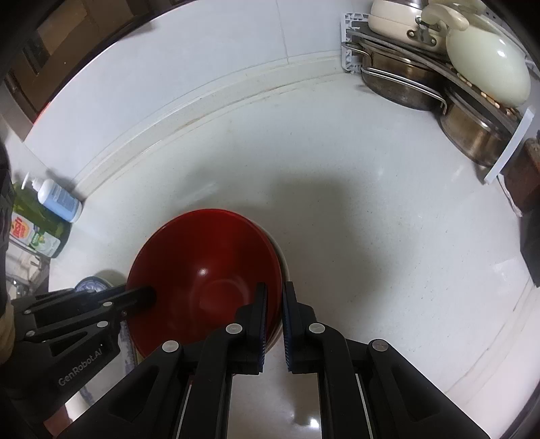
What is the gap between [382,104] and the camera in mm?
291

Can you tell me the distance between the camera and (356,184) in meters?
0.222

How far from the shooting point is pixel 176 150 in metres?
0.322

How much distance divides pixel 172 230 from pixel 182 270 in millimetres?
31

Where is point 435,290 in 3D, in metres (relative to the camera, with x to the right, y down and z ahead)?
(0.164, 0.059, 0.153)

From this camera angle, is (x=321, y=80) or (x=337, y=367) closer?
(x=337, y=367)

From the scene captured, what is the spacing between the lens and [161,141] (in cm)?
35.1

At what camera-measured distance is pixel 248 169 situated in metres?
0.261

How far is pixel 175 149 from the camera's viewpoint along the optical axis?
324mm

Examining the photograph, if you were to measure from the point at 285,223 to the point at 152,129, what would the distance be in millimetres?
334

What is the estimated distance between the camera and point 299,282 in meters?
0.186

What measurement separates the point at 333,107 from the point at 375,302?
1.014 feet

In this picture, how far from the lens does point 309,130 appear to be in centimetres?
27.8

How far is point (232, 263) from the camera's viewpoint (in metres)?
0.144

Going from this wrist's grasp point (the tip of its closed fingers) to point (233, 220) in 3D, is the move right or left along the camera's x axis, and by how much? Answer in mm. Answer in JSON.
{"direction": "left", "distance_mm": 24}

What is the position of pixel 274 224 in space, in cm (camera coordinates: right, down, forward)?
(0.3, -0.7, 21.8)

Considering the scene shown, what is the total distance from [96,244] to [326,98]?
0.493m

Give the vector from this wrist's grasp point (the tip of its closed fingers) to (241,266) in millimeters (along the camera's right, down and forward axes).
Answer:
(-22, -12, 12)

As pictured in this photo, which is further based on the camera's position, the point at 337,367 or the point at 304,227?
the point at 304,227

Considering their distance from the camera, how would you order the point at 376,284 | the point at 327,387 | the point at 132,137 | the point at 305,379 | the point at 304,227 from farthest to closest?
the point at 132,137, the point at 304,227, the point at 376,284, the point at 305,379, the point at 327,387

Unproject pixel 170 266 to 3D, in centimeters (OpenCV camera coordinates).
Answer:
(-7.2, 2.5, 13.5)

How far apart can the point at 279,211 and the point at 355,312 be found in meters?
0.129

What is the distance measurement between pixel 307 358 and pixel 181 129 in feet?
1.404

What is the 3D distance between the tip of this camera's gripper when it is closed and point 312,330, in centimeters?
6.3

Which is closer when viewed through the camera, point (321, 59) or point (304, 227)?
point (304, 227)

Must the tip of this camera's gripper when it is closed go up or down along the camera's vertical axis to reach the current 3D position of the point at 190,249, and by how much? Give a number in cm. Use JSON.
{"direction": "up", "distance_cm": 2.3}

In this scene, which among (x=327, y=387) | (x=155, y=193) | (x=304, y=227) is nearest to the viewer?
(x=327, y=387)
